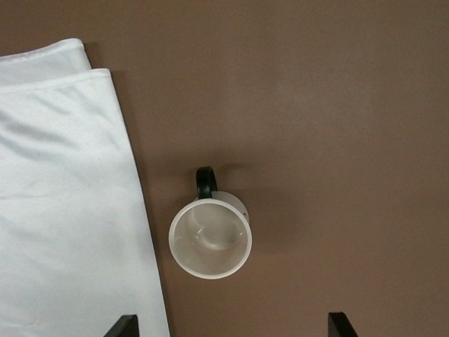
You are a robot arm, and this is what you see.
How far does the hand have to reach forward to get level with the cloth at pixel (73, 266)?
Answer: 0.293 m
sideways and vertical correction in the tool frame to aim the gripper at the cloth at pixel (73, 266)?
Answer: 0.249 m to the left; 0.069 m down
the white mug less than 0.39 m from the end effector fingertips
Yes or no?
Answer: Yes
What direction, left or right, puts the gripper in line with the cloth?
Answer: Left
